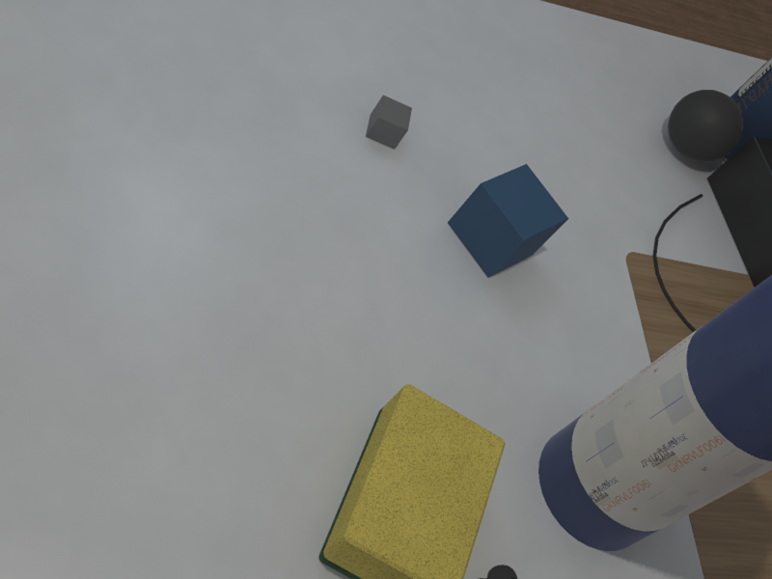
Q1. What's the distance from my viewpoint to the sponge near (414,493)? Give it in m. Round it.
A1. 0.61 m

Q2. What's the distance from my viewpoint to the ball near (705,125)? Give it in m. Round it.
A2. 0.91 m

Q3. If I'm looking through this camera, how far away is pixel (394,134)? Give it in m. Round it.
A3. 0.79 m

